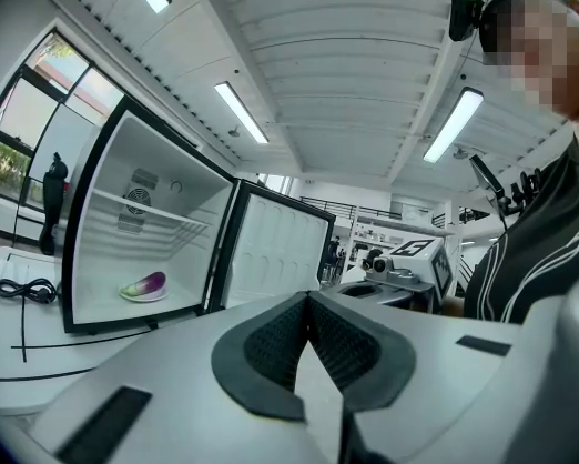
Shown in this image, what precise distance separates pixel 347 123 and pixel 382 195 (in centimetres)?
199.5

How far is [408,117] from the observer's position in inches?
60.15

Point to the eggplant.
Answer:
(144,285)

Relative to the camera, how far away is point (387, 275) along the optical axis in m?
0.187

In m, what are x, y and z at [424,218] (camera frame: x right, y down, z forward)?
(2.628, -0.205, 2.692)

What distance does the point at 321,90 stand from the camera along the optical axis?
1.601 metres

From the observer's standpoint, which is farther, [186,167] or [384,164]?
[384,164]

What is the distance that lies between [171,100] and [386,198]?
15.672ft

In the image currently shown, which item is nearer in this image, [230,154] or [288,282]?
[288,282]

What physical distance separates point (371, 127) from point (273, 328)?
266.8 cm

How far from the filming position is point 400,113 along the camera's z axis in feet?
5.022

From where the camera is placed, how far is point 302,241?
2.127 ft

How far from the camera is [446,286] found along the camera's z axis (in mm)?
162

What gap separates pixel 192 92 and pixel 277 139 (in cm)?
172.9

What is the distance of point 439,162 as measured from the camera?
204.2 centimetres

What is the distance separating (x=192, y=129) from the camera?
280.6cm

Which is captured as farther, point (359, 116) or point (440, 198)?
point (440, 198)

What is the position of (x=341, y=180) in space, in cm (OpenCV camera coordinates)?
(114.5, -114.0, 348.5)
